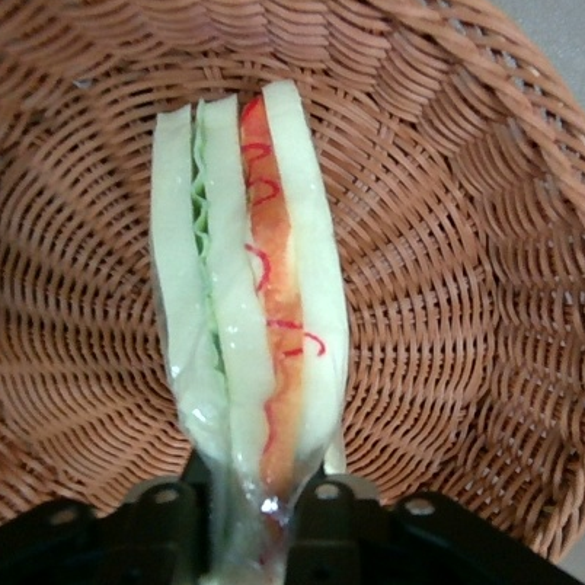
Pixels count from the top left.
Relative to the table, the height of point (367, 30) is 3.8 centimetres.
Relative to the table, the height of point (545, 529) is 5.8 centimetres.
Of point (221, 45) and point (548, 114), point (548, 114) is higher.
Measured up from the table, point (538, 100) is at 5.4 centimetres.
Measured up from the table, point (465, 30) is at 5.1 centimetres.
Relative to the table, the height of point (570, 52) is 0.0 centimetres.
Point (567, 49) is 0.0 centimetres above the table.
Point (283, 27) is 2.9 centimetres above the table.
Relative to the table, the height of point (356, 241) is 1.7 centimetres.
